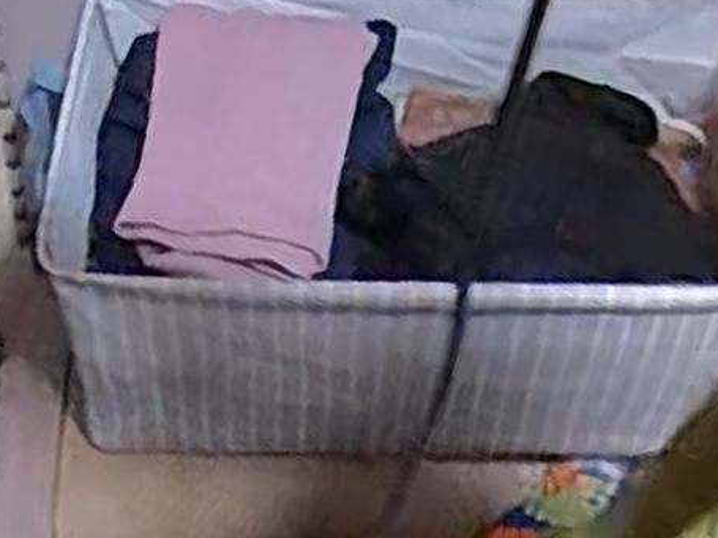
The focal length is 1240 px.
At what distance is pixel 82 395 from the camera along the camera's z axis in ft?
2.549

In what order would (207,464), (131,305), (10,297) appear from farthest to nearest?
(10,297) → (207,464) → (131,305)

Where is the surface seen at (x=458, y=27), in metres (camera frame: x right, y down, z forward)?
(0.069, -0.169, 0.877)

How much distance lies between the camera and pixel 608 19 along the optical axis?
87.2cm

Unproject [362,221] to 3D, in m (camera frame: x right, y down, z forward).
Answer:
(0.002, -0.030, 0.795)

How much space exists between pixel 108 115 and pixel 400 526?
1.115ft

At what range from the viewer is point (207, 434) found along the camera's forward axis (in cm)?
77.6

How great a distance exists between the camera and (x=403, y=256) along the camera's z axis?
2.568 feet

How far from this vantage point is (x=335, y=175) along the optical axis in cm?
79.5

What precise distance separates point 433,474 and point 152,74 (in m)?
0.329

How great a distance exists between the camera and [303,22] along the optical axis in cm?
84.8

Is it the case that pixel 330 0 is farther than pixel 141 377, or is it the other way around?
pixel 330 0

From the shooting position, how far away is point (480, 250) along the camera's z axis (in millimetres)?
770

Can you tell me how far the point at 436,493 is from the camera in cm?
83.6

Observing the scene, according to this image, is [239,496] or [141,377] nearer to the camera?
[141,377]

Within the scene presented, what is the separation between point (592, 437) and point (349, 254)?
18.8 centimetres

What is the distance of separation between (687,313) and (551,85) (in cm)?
25.6

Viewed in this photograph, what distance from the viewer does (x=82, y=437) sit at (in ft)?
2.742

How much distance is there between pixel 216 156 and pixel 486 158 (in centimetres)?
17.2

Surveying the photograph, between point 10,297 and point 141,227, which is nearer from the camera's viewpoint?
point 141,227

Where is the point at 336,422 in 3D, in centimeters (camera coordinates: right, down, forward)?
(-1.4, 9.7, 78.4)

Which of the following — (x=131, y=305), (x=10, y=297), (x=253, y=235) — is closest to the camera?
(x=131, y=305)

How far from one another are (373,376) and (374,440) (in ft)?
0.276
